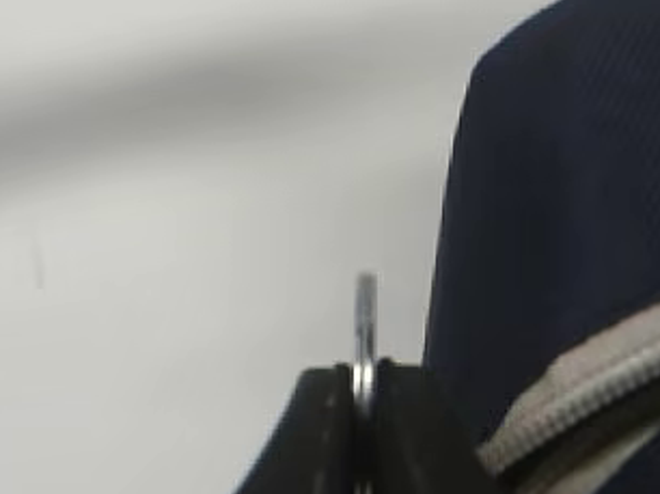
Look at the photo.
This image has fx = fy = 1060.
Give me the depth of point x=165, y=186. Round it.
45 cm.

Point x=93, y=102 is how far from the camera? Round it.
50 cm.

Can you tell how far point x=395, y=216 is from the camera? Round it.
43 cm.

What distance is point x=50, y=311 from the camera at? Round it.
40 cm.

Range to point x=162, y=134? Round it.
48 cm.

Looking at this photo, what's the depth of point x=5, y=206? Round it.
45 cm.

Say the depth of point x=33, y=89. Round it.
51 cm.

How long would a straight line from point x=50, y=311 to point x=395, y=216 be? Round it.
14 cm.

